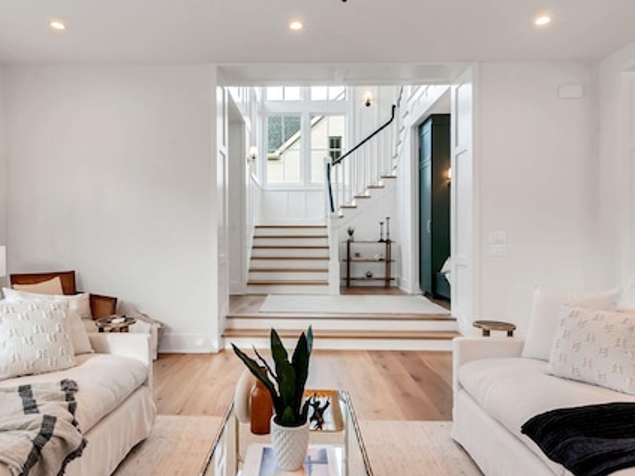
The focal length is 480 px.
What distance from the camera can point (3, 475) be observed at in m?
1.46

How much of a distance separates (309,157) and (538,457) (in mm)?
8136

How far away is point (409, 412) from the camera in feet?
10.7

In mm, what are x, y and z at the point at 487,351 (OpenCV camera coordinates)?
(974, 653, 2827)

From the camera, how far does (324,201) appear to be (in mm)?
9137

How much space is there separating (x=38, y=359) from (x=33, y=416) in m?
0.67

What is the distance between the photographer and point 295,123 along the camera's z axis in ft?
31.7

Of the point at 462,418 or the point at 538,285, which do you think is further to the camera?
the point at 538,285

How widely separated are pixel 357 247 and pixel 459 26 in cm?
485

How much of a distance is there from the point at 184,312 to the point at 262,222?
4.68 m

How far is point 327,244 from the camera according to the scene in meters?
7.98

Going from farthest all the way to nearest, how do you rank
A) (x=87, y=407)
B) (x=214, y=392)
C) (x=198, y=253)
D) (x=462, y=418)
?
1. (x=198, y=253)
2. (x=214, y=392)
3. (x=462, y=418)
4. (x=87, y=407)

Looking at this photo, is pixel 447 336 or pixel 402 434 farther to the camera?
pixel 447 336

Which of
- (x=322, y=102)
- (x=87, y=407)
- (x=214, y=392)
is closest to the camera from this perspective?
(x=87, y=407)

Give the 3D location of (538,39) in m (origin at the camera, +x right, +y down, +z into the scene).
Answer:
(1.84, -1.66, 4.12)

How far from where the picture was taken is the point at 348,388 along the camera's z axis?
3.69m

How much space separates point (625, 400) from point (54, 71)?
5071 millimetres

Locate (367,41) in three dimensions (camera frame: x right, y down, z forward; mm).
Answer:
(416, -1665, 4055)

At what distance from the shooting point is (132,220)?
179 inches

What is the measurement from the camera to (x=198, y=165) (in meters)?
4.57

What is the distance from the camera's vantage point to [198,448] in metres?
2.60

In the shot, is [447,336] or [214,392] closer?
[214,392]

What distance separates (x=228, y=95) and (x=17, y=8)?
8.17 ft
